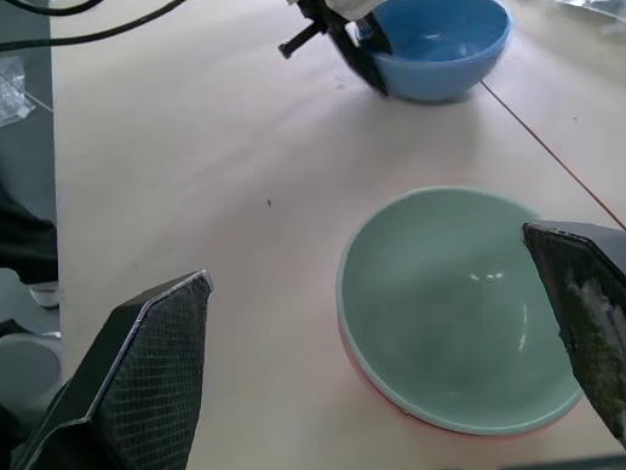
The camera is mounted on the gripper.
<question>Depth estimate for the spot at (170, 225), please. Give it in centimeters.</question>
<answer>The camera is 36.3 centimeters from the spot at (170, 225).</answer>
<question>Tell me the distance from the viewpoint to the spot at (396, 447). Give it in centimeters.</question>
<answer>Depth: 23.6 centimeters.</answer>
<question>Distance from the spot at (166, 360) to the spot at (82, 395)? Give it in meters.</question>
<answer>Close to 0.018 meters.</answer>
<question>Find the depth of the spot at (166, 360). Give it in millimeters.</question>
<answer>Somewhere near 79 millimeters.</answer>
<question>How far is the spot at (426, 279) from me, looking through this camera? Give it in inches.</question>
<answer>Depth: 10.2 inches.</answer>
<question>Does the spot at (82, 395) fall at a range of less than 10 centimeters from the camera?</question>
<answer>Yes.</answer>
